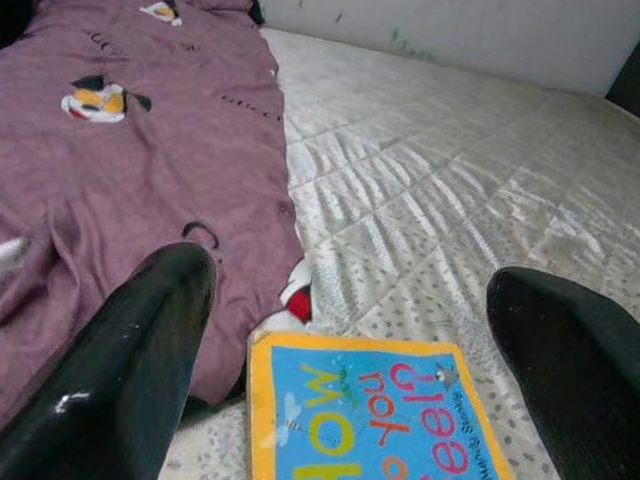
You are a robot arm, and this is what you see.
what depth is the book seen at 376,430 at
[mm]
299 mm
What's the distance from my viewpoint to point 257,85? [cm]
77.3 cm
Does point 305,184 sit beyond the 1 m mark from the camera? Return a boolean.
False
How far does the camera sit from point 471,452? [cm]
30.7 cm
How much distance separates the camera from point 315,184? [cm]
58.2 cm
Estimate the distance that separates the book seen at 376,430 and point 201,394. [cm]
12.1 cm
